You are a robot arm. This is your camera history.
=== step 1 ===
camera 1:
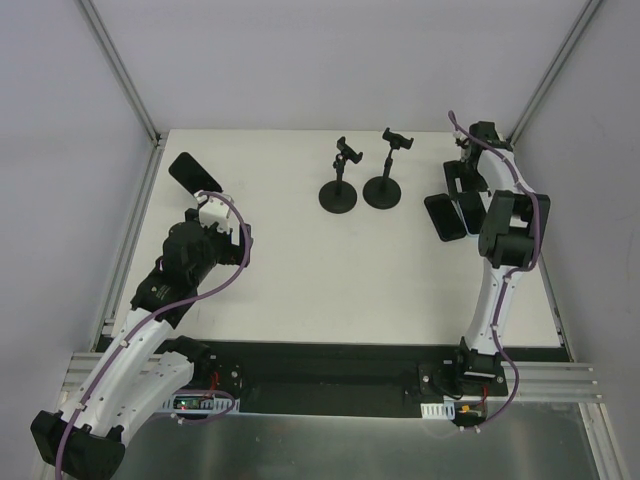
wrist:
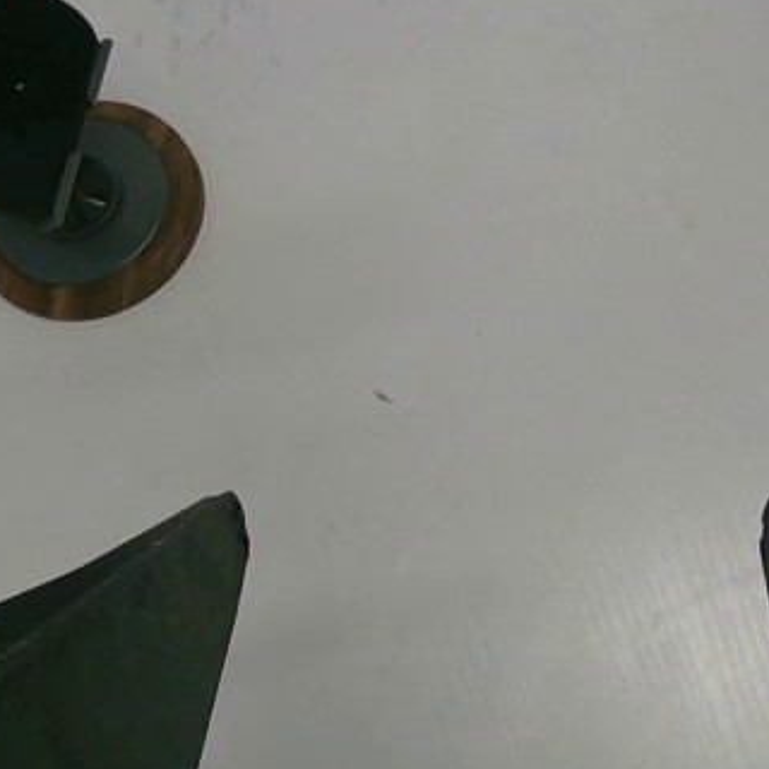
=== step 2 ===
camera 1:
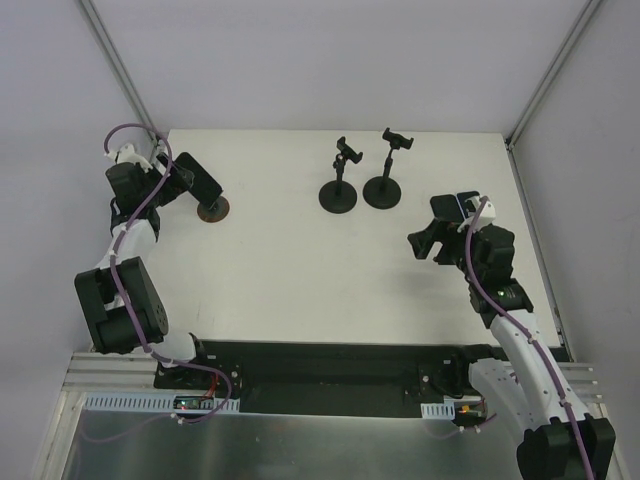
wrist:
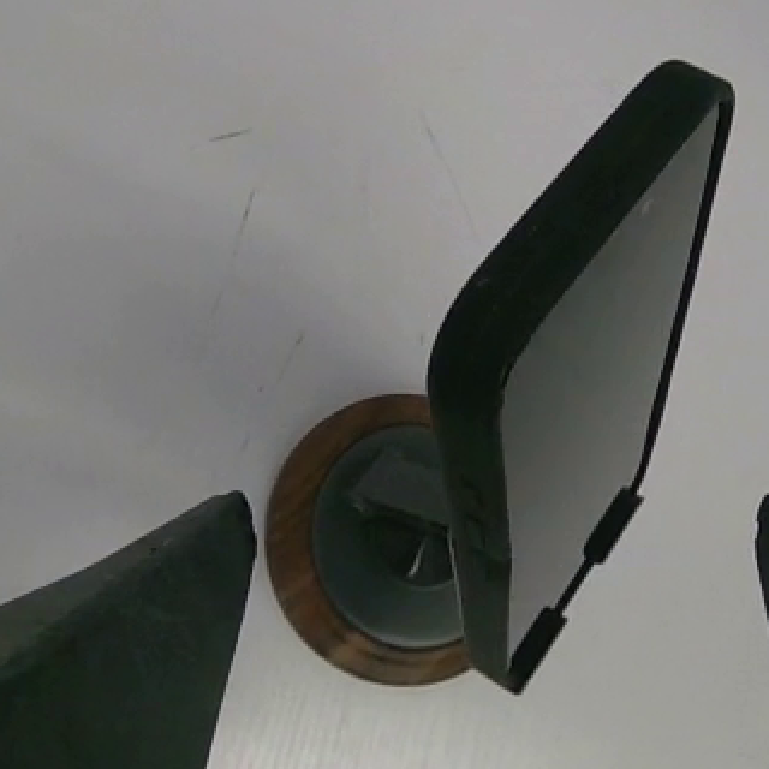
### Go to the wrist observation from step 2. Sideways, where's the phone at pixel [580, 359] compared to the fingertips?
right 0.012 meters

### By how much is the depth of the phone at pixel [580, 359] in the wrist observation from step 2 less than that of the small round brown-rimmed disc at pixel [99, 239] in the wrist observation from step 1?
0.210 meters

